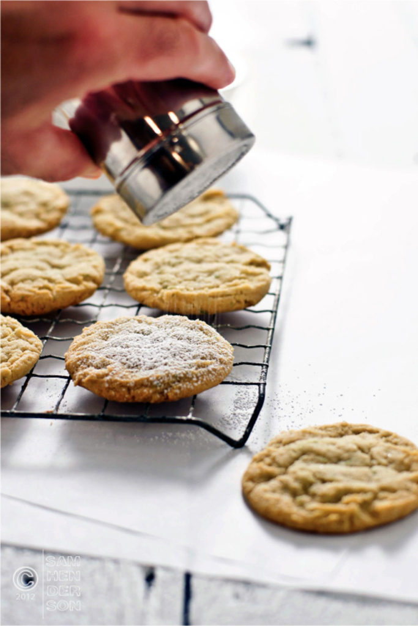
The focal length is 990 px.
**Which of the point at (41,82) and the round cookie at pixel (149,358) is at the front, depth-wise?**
the point at (41,82)

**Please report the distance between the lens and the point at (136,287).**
0.601 metres

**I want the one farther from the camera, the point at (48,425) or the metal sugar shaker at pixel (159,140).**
the point at (48,425)

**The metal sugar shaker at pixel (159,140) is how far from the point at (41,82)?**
0.060 metres

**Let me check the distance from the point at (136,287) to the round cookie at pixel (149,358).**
0.093 metres

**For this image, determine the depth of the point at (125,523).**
0.452 metres

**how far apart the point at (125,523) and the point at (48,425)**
0.085 metres

